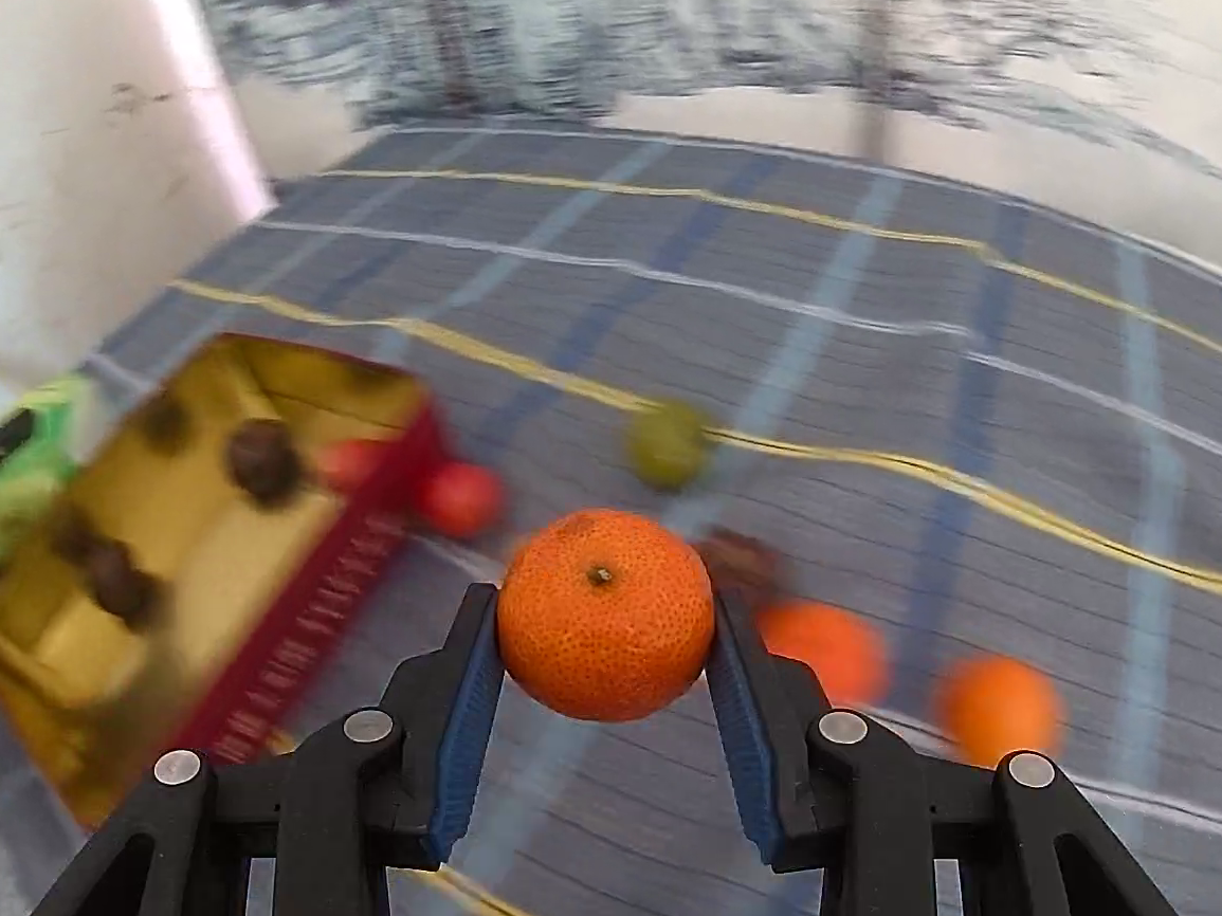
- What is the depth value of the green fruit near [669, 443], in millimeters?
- 260 millimeters
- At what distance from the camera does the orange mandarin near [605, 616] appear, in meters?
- 0.100 meters
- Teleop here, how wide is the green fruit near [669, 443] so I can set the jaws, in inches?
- 1.5 inches
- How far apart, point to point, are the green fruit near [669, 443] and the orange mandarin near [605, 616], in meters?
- 0.163 meters
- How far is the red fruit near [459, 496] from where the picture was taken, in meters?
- 0.261 meters
